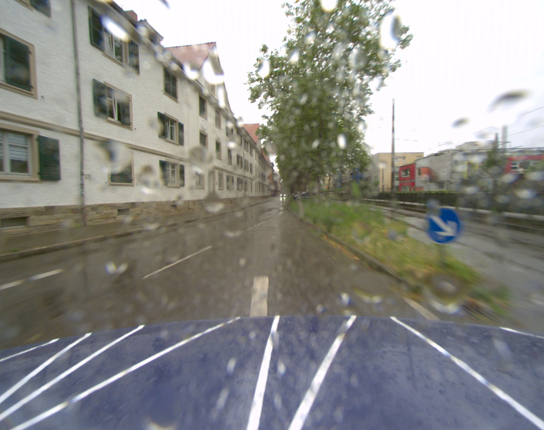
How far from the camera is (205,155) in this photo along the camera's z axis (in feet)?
61.9

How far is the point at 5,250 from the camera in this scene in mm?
6225

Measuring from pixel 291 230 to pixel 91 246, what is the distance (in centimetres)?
639

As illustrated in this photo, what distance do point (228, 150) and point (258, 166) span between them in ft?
63.6

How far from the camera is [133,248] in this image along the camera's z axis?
12116 millimetres

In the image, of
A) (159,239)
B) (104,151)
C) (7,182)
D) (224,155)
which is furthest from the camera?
(224,155)

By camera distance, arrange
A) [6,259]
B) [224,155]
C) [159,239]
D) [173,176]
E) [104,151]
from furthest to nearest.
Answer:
1. [224,155]
2. [173,176]
3. [159,239]
4. [104,151]
5. [6,259]

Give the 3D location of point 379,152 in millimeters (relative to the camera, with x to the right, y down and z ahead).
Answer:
(30548, -17616, 62174)

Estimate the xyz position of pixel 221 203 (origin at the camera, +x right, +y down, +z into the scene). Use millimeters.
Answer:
(-5036, -1223, 23092)

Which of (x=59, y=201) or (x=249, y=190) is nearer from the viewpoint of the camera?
(x=59, y=201)

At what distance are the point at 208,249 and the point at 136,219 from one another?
7504mm

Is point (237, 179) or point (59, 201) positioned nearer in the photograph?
point (59, 201)

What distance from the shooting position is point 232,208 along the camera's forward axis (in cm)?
2168

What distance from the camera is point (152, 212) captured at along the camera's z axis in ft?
43.7

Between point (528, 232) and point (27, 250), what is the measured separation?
13583mm

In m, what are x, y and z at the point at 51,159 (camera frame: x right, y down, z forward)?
(-8.02, -2.02, 8.37)

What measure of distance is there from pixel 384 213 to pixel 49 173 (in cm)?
1209

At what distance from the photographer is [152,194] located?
13406mm

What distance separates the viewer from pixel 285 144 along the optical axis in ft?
87.5

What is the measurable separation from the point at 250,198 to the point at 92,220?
2731cm

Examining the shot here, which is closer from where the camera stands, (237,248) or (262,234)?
(237,248)

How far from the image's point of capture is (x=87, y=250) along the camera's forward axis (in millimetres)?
6859

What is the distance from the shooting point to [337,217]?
7.43 m
